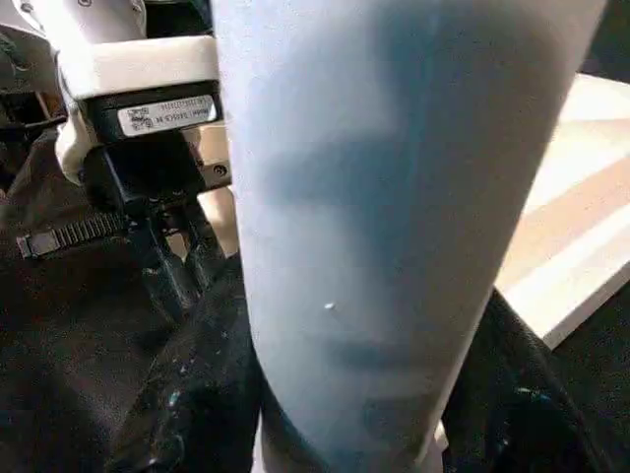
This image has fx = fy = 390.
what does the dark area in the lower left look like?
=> it looks like a plain black or very dark surface.
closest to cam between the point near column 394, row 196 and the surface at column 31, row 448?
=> the point near column 394, row 196
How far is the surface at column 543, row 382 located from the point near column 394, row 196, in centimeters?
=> 4.2 cm
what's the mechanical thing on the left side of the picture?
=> part of a white and black robot arm
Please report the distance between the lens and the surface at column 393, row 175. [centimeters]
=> 4.4 cm
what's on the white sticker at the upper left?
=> small black printed text
